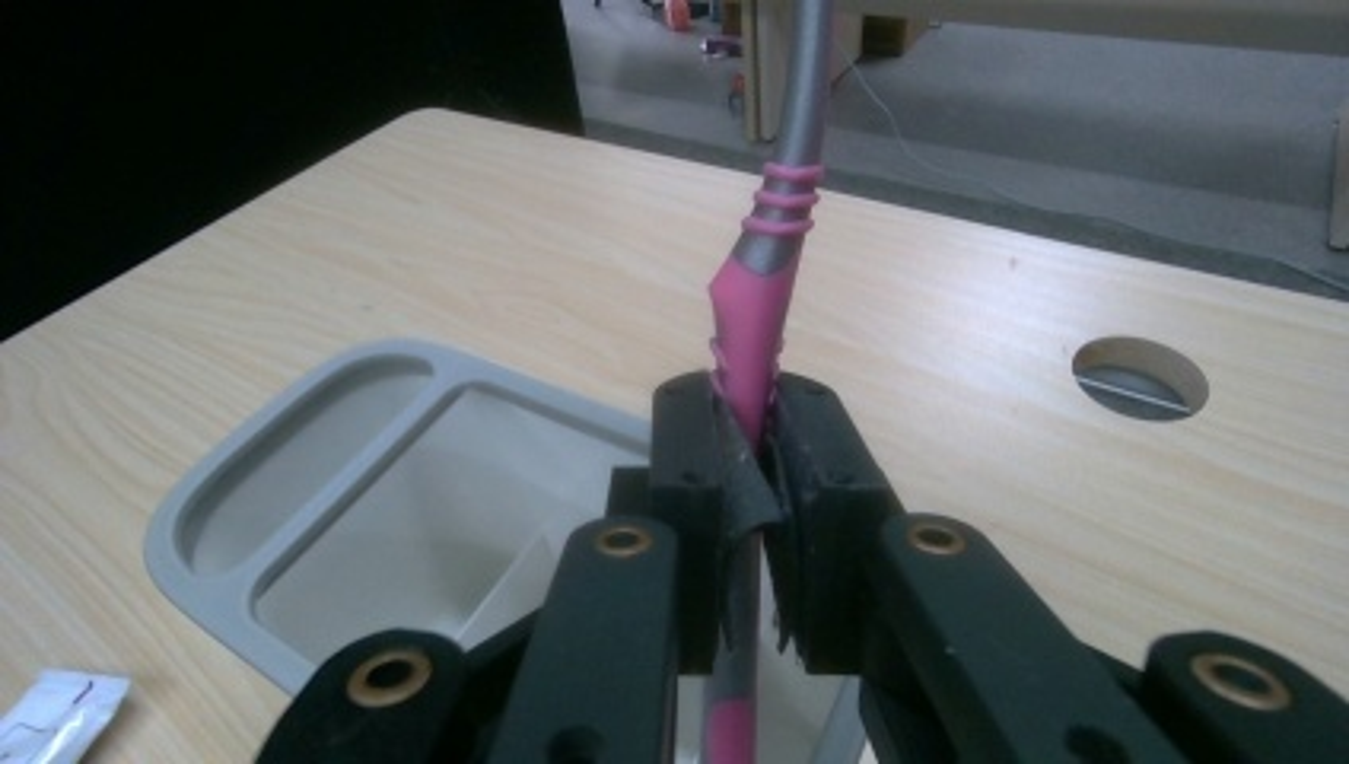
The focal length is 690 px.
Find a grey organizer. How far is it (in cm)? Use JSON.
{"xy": [377, 514], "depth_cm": 15.6}
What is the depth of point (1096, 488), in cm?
25.4
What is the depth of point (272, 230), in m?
0.454
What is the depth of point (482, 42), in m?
1.183
